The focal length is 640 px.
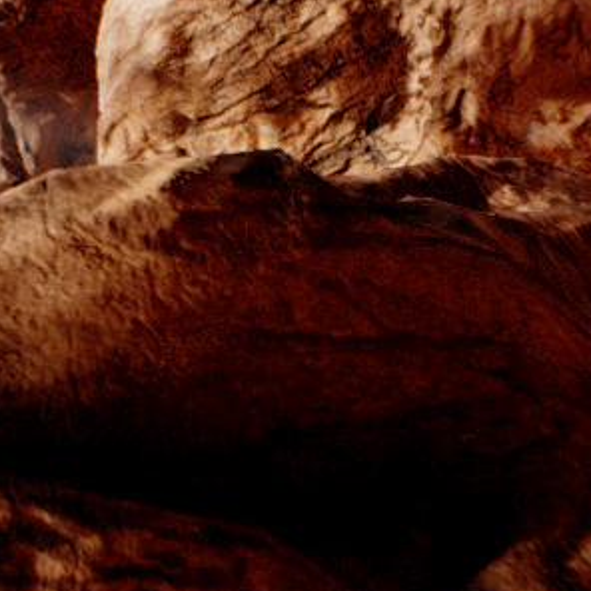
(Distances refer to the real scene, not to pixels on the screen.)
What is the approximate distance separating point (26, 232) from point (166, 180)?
1138mm

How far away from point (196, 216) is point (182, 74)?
28.0 meters

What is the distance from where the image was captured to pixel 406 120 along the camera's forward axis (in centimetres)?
2960

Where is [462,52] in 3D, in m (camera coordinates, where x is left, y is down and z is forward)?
(-7.23, -10.30, 28.85)

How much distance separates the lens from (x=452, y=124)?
2899 cm

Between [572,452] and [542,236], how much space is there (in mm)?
4042

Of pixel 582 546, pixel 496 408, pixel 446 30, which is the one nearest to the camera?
pixel 582 546

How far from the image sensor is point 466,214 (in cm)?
760

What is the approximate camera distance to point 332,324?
486 centimetres

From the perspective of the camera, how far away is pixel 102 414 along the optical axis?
4.38 metres

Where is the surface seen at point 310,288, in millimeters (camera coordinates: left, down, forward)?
(-118, -32, 4881)

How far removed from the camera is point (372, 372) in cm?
487

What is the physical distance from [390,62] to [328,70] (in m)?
2.80

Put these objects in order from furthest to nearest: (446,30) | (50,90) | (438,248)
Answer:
(50,90) > (446,30) > (438,248)

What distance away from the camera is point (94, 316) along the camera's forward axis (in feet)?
15.2

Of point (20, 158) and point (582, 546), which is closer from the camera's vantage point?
point (582, 546)

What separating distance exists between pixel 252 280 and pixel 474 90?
88.1 ft

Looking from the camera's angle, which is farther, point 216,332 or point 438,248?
point 438,248

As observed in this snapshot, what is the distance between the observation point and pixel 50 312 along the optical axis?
15.2 ft

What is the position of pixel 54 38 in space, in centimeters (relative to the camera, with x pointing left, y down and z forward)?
(1745, -1834, 4912)

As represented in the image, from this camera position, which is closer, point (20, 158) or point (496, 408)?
point (496, 408)

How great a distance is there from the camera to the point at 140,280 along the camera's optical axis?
4751 mm

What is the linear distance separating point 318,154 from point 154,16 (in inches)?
403
